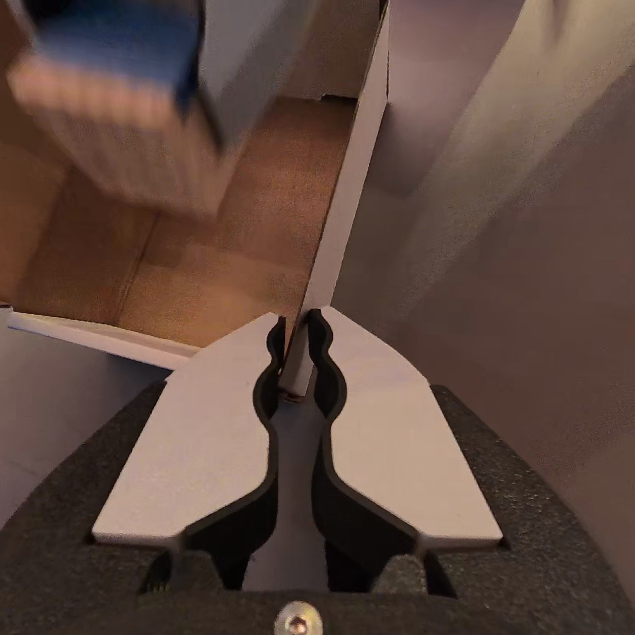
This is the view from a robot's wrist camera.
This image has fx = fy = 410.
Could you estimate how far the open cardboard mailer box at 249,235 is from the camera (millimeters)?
198mm
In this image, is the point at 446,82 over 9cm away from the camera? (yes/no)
yes
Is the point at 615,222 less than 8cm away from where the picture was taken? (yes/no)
no
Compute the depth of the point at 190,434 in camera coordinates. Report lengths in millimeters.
79mm
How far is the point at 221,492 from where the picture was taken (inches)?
2.6in
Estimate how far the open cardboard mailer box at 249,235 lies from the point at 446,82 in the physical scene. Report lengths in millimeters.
119mm
